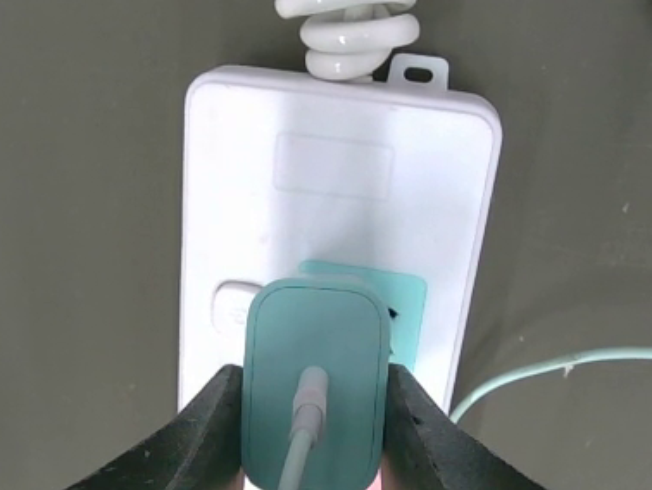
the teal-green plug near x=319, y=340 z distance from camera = 13 centimeters.
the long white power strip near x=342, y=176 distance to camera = 16 centimeters.
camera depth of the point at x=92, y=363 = 23 centimeters.
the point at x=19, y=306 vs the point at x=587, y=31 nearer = The point at x=587, y=31.
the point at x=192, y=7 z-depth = 19 centimeters.
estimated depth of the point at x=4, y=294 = 22 centimeters.
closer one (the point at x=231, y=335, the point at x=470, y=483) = The point at x=470, y=483.
